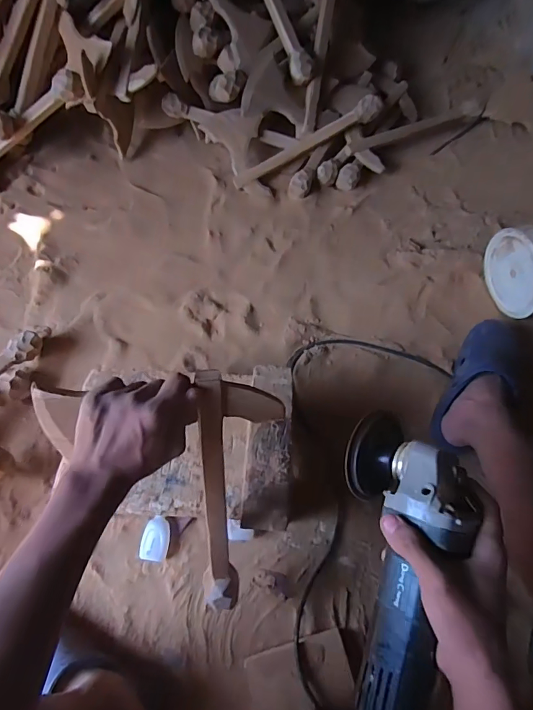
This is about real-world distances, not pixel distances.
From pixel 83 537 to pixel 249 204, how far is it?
0.826 meters

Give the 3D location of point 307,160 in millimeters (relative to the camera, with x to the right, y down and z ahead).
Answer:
(97, -463, 1006)

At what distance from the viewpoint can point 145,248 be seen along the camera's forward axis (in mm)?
943

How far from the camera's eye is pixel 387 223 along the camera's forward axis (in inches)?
38.42

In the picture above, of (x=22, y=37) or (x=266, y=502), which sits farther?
(x=22, y=37)

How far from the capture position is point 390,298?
89.1 cm

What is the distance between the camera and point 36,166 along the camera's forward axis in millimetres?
1038

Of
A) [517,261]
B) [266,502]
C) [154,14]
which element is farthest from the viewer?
[154,14]

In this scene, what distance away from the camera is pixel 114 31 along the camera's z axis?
0.889m

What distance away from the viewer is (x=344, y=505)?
0.732m

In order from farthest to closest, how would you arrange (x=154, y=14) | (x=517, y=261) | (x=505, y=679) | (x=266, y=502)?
(x=154, y=14), (x=517, y=261), (x=266, y=502), (x=505, y=679)

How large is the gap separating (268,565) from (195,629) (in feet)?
0.463

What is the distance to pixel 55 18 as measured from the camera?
0.855 metres

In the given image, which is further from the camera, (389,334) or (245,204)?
(245,204)

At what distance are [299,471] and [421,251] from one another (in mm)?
556

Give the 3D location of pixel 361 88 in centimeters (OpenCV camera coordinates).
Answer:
(23.0, -64.8, 103.0)

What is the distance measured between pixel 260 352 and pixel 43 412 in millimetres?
494

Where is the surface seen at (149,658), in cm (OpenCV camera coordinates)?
(-17.4, 45.1, 62.9)

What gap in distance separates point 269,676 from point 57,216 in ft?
3.239

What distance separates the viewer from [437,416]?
30.58 inches

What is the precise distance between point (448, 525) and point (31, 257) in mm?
947

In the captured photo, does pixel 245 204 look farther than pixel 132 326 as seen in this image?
Yes

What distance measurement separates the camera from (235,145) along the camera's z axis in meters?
0.980
